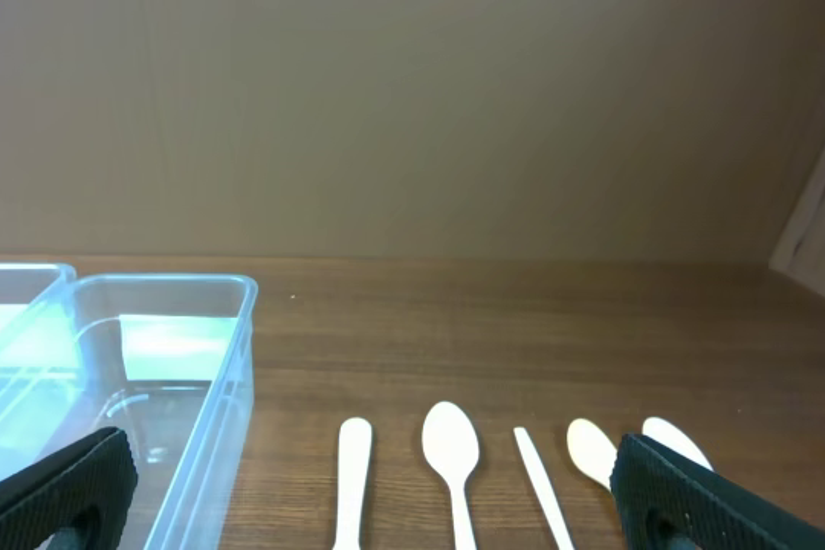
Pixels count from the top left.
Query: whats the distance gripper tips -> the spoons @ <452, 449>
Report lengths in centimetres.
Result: 26.4 centimetres.
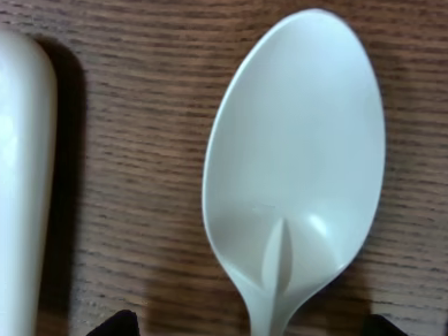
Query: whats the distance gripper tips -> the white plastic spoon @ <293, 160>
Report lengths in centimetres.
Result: 4.5 centimetres.
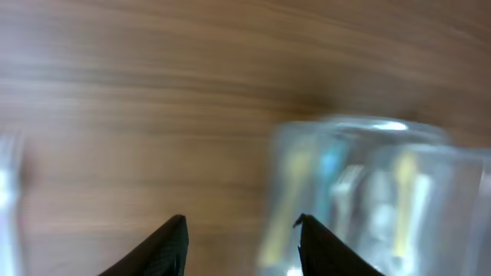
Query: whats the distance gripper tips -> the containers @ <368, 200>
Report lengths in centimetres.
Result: 28.6 centimetres.
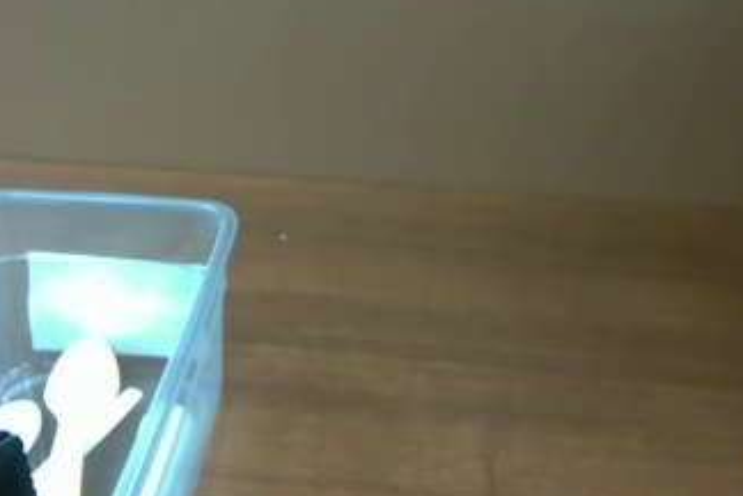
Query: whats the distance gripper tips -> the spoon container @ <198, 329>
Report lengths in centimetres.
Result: 19.3 centimetres.
